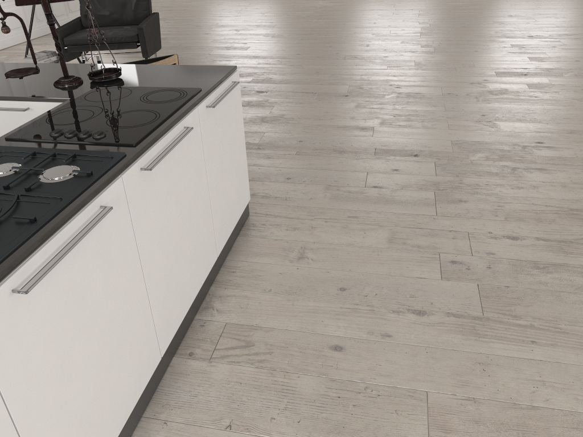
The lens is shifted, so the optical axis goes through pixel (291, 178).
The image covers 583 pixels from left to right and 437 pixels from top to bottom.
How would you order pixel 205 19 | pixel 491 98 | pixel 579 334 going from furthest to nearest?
1. pixel 205 19
2. pixel 491 98
3. pixel 579 334

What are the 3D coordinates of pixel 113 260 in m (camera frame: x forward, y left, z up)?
(1.51, 0.53, -0.25)

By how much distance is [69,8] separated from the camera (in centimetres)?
887

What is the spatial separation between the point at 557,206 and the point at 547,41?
14.5ft

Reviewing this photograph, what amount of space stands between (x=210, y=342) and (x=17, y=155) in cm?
103

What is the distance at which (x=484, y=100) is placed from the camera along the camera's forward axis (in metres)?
4.58

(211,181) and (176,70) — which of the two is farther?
(176,70)

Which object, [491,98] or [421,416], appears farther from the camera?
[491,98]

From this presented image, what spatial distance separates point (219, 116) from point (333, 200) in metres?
1.03

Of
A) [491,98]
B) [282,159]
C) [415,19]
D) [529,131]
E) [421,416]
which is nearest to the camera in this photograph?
[421,416]

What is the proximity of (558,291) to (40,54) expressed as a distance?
532 centimetres

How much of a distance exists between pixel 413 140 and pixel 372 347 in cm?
215

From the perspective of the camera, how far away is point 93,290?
1417mm

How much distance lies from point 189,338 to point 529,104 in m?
3.67

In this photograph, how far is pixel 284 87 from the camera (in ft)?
17.0

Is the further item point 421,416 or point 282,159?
point 282,159

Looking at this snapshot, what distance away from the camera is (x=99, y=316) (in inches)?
57.2

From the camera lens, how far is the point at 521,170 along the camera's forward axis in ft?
10.9

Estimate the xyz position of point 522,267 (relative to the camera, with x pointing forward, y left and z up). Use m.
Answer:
(2.43, -1.12, -0.43)

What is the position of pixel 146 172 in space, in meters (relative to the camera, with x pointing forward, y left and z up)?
(1.68, 0.48, 0.02)

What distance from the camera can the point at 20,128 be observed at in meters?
1.87

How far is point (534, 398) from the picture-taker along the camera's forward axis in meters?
1.78

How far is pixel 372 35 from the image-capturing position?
7.26 meters
